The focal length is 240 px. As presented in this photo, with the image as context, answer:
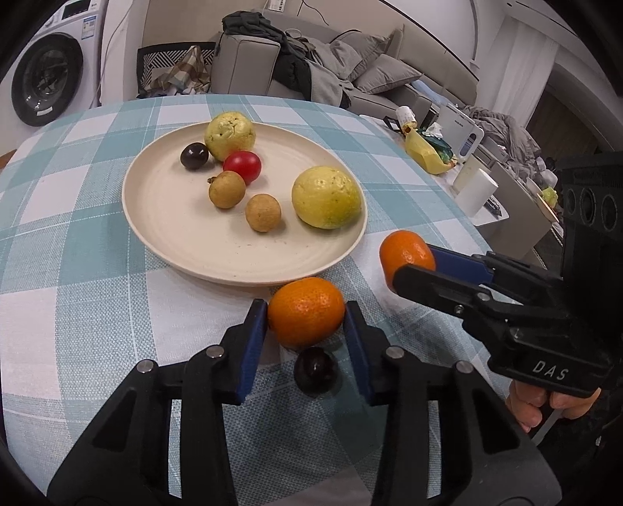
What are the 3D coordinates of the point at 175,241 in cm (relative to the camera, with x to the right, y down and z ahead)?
(-10.1, -0.2, 16.7)

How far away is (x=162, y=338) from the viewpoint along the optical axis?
0.12 meters

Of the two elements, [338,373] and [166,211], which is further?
[166,211]

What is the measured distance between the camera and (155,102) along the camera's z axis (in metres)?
0.32

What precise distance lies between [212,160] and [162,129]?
0.13 m

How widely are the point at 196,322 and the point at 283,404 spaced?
0.252 feet

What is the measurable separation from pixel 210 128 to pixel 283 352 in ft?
0.70

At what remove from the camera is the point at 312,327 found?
117 mm

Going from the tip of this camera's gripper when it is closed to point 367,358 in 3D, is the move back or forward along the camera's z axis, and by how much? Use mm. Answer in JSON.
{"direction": "back", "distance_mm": 54}

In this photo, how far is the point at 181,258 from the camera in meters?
0.16

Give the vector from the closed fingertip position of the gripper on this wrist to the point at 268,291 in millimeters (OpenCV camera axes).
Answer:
(-27, 0, 41)

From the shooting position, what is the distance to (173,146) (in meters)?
0.22

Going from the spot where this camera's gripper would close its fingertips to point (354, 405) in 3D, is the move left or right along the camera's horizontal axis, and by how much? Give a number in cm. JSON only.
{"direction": "right", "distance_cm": 3.4}

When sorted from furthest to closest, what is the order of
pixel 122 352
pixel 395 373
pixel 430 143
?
pixel 430 143 > pixel 122 352 > pixel 395 373

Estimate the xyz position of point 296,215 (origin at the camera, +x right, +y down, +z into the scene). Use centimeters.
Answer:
(-0.9, -2.7, 22.6)

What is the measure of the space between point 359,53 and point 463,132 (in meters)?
1.06

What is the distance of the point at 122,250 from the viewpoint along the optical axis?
14.9cm

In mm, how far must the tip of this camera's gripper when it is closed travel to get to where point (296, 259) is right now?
66

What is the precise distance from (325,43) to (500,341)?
2058 millimetres

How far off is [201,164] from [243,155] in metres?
0.05

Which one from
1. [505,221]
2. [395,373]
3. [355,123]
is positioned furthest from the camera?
[505,221]

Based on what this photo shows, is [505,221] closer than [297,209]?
No

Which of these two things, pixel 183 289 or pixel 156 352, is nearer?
pixel 156 352

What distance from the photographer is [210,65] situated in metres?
1.29

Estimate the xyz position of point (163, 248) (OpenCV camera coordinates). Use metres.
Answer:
(-0.103, 0.003, 0.152)

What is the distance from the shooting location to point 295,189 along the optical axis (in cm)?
20.3

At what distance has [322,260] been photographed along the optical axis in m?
0.19
